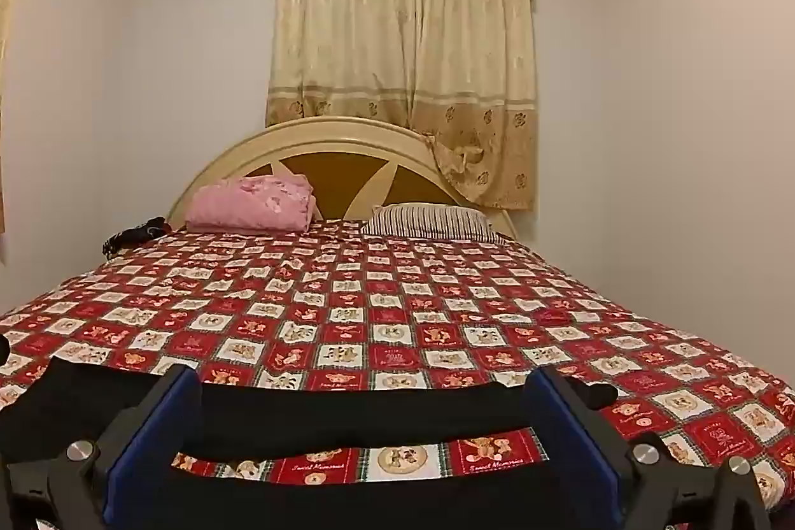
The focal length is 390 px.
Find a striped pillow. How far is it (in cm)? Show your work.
Pixel: (432, 221)
Endpoints: (372, 217), (489, 225)
Size in pixels = sqrt((489 - 372)^2 + (225 - 217)^2) = 117 px
Real size ≈ 55.7 cm
Distance = focal length * real size / size in pixels = 390 * 55.7 / 117 = 185.7 cm
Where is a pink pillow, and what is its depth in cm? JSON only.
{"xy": [259, 204], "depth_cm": 168.9}
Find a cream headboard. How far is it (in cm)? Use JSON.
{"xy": [358, 166], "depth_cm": 200.7}
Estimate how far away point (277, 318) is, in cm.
81.3
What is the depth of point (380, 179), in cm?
201.7
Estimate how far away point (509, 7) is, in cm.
178.9
